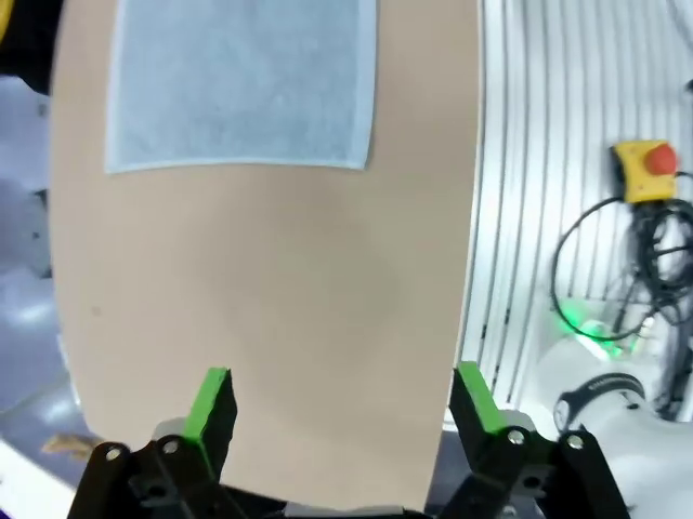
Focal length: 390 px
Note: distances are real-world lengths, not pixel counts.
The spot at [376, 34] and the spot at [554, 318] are 43.1 cm apart.
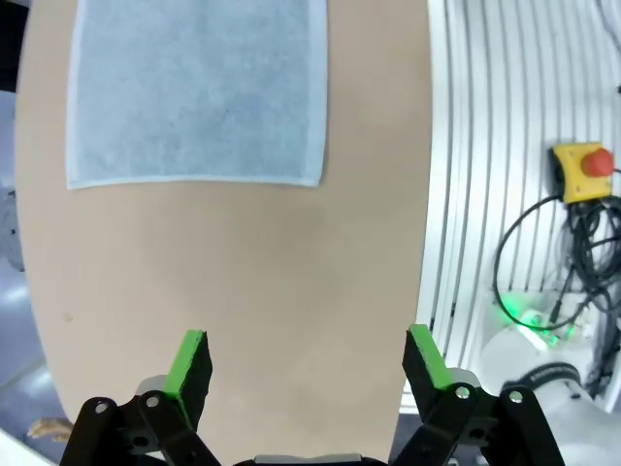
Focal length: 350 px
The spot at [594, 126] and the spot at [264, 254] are 52.9 cm apart.
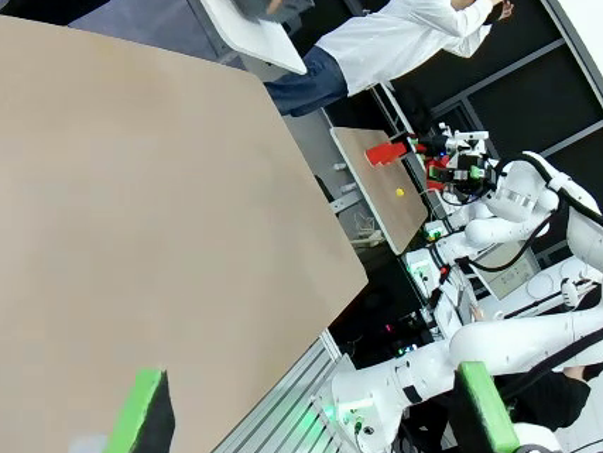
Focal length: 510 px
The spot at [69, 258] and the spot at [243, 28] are 109.6 cm apart.
